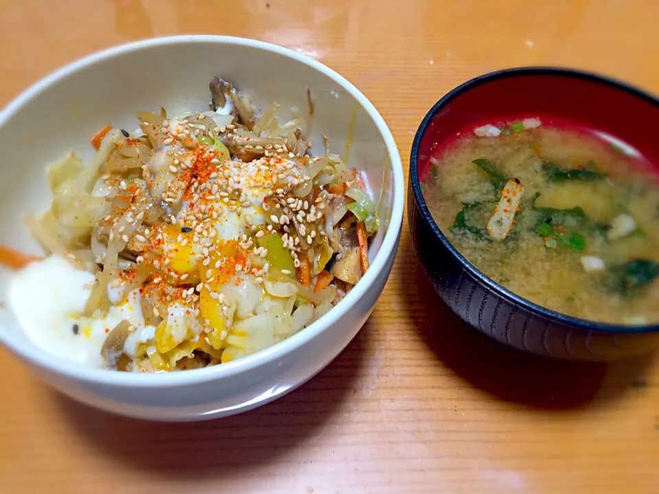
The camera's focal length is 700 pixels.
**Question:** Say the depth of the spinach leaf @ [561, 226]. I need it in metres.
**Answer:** 0.302 metres

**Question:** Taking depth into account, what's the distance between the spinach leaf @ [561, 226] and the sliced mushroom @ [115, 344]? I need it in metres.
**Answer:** 0.189 metres

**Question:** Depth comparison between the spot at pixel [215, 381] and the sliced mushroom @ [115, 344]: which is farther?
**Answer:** The sliced mushroom @ [115, 344]

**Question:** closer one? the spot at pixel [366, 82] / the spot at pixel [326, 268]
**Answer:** The spot at pixel [326, 268]

